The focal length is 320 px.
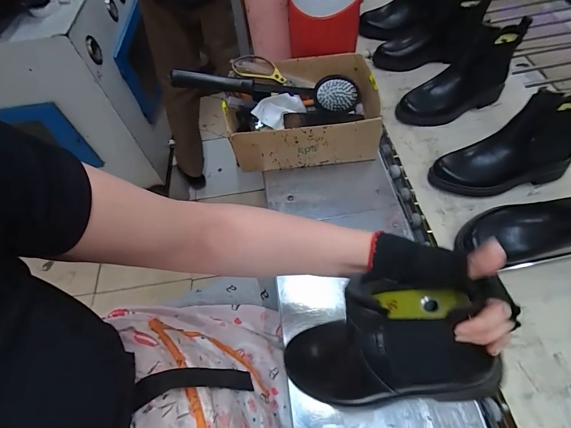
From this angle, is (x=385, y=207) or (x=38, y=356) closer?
(x=38, y=356)

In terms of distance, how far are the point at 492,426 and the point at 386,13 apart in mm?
921

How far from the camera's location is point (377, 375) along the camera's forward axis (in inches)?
13.48

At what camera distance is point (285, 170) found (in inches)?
24.81

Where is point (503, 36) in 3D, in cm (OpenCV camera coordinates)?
(41.3, -33.7, 59.3)

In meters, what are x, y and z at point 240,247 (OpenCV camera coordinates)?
(-0.046, 0.033, 0.334)

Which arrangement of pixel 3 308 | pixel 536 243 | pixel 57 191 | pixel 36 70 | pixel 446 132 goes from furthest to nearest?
pixel 36 70 > pixel 446 132 > pixel 536 243 > pixel 57 191 > pixel 3 308

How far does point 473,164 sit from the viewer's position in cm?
56.9

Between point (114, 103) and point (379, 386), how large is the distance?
1177mm

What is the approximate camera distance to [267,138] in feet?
1.802

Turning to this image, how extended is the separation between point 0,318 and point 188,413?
0.204 m

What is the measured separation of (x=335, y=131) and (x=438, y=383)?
0.381 metres

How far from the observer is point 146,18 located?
1.013 m

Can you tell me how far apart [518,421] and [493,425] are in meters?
0.032

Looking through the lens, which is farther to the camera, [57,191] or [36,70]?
[36,70]

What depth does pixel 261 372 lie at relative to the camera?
1.551 ft

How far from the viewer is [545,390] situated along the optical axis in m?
0.427

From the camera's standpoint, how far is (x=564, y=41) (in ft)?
2.627

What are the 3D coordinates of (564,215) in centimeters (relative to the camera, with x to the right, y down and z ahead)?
(40.2, 0.2, 46.0)

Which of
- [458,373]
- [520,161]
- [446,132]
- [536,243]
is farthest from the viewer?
[446,132]

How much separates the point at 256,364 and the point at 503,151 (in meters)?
0.528

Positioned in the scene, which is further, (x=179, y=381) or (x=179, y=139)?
(x=179, y=139)

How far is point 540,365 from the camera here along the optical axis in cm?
44.1
